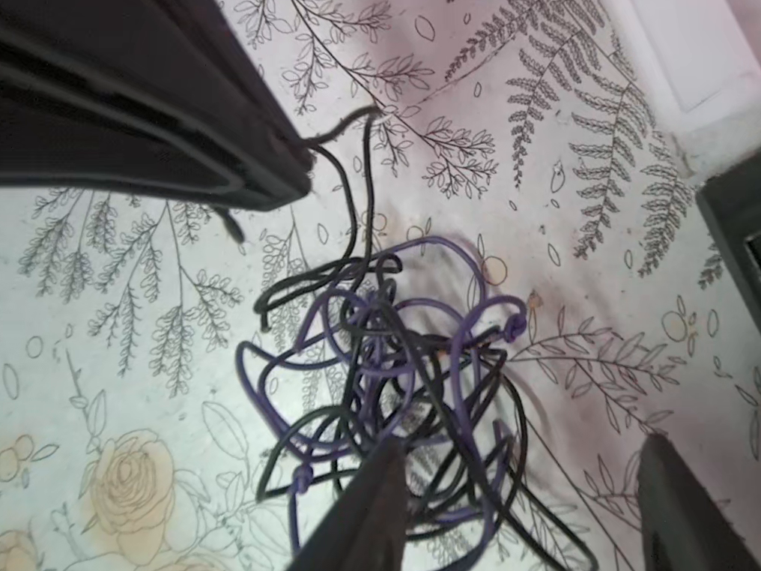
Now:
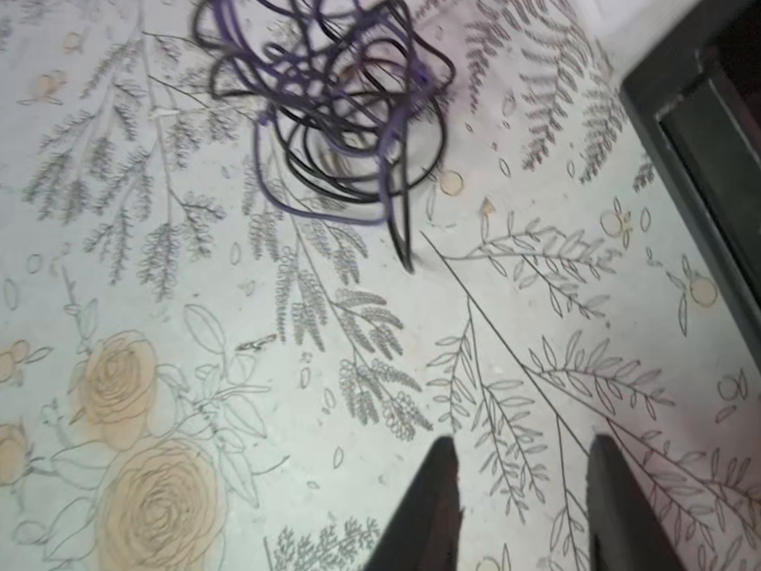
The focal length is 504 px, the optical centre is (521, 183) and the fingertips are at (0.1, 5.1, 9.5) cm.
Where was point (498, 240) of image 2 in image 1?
[547, 341]
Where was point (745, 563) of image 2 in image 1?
out of view
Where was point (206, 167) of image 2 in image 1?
[219, 241]
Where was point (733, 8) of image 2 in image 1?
out of view
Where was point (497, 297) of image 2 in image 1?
[547, 406]
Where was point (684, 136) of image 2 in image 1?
out of view
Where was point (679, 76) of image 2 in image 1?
out of view
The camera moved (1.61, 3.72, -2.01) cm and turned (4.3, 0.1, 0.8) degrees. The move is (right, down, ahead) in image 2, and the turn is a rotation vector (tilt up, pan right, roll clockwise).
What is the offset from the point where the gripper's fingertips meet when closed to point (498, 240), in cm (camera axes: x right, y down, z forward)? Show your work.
Match in image 1: (547, 341)
Lens distortion: small
With the camera's turn undone = (547, 341) rotated by (-4.3, -0.1, -0.8) degrees = (549, 383)
Disparity in y = 383 − 240 = 143 px
Pixels from centre = 383 − 183 = 200 px
Depth = (focal length × move down − pixels from centre × move ahead) ÷ disparity = (504 × 3.72 − 200 × (-2.01)) ÷ 143 = (1874.88 − (-402)) ÷ 143 = 2276.88 ÷ 143 = 15.9 cm
Right of the camera = (x − centre x) × depth ÷ focal length = (498 − 521) × 15.9 ÷ 504 = -0.7 cm
Down from the camera = (y − centre y) × depth ÷ focal length = (240 − 183) × 15.9 ÷ 504 = 1.8 cm
Offset = (right, down, depth) − fingertips = (-0.7, 1.8, 15.9) − (0.1, 5.1, 9.5) = (-0.8, -3.3, 6.4) cm
Would closing now pinch that exact spot? no
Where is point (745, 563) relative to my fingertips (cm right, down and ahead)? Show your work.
Match in image 1: out of view, so can't triangulate
Depth ≈ 13.5 cm
Right of the camera ≈ 6.0 cm
Down from the camera ≈ 9.5 cm
Offset = (right, down, depth) − fingertips = (6.0, 9.5, 13.5) − (0.1, 5.1, 9.5) = (5.9, 4.4, 4.0) cm
Would closing now pinch that exact spot? no
